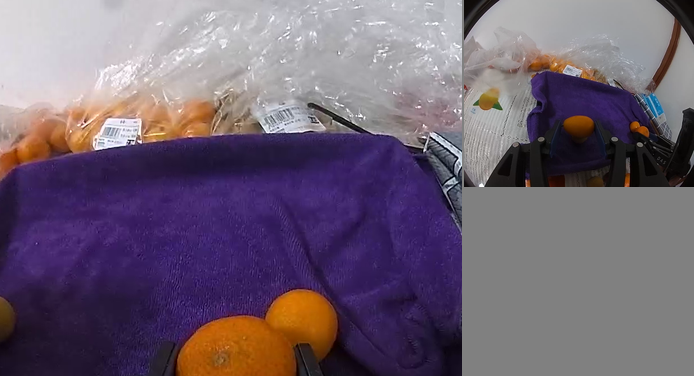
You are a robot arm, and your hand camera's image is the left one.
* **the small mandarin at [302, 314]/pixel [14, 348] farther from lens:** pixel [14, 348]
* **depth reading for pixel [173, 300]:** 0.173 m
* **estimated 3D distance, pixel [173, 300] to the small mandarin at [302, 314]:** 0.075 m
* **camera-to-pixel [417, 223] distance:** 0.169 m
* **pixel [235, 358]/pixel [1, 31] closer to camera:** pixel [235, 358]
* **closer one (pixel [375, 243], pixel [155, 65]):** pixel [375, 243]
